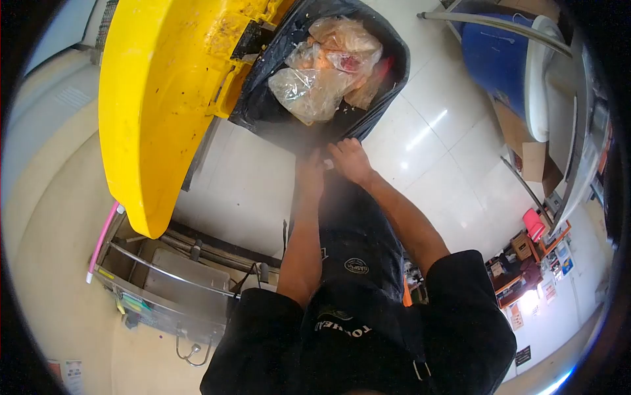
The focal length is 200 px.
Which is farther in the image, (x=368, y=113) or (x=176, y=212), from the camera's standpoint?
(x=176, y=212)

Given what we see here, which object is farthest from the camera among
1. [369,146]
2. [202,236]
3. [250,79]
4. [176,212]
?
[202,236]

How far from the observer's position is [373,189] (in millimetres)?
440

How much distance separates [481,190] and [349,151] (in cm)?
177.6

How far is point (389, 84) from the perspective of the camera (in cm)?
40.2

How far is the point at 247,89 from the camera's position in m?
0.395

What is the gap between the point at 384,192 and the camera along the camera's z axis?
42.5 centimetres

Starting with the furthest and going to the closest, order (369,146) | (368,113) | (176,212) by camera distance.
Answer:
(176,212)
(369,146)
(368,113)

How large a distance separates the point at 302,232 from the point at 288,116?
1.108 feet

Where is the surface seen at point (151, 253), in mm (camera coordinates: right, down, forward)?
(-968, 349, 908)

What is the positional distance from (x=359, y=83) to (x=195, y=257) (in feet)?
4.139

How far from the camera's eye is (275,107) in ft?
1.713

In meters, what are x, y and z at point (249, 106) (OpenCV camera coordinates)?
(-0.152, -0.220, 0.448)

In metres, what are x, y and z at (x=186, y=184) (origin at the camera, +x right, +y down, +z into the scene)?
(-0.635, -0.056, 0.892)

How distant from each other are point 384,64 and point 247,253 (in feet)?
5.460

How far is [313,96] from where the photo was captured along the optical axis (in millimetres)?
527

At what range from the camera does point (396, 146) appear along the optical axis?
1.097 meters

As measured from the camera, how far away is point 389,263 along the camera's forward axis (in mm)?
444

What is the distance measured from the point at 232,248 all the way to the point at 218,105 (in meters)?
1.427

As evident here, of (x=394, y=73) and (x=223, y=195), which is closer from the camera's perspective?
(x=394, y=73)

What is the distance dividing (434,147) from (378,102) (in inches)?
36.84

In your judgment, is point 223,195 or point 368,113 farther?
point 223,195

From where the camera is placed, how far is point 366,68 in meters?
0.437
